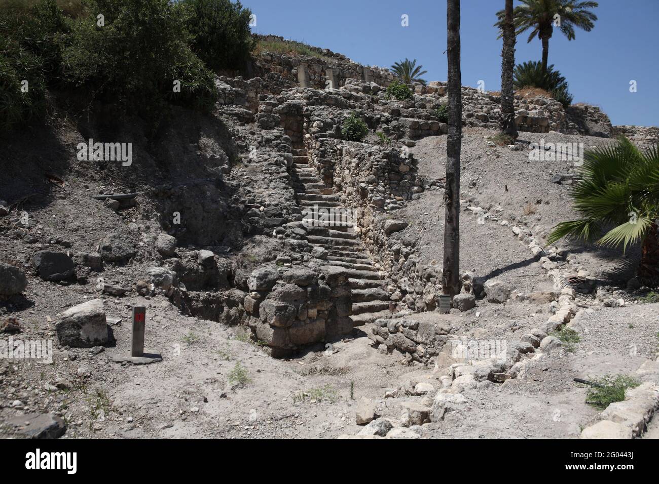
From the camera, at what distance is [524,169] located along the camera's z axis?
43.2 ft

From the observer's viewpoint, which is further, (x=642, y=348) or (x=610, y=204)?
(x=610, y=204)

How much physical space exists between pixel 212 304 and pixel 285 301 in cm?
159

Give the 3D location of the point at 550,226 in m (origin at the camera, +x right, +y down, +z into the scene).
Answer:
(4.86, -0.35, 10.42)

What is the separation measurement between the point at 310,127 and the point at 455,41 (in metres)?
6.53

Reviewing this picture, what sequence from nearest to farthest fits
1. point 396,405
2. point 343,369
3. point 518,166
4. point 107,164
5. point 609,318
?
point 396,405
point 609,318
point 343,369
point 107,164
point 518,166

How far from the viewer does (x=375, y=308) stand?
11.0 metres

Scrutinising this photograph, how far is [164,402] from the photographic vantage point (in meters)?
5.63

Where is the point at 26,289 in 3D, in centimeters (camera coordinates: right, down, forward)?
(-460, 72, 720)

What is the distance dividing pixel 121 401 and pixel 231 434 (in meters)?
1.42

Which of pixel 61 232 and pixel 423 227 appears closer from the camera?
pixel 61 232

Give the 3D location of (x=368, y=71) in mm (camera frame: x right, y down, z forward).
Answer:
(2084, -9077, 25141)

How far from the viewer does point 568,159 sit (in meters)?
13.8

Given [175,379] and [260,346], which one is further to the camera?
[260,346]

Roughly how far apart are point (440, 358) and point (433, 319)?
1284mm

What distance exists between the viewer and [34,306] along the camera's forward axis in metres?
6.92

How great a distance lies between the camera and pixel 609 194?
7.70 meters

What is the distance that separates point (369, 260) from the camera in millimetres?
12414

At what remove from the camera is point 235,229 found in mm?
11180

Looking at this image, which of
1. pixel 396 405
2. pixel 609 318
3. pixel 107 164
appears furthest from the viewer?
pixel 107 164

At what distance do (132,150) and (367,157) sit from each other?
6.24m

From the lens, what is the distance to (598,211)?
314 inches

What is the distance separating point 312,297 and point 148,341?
324 cm
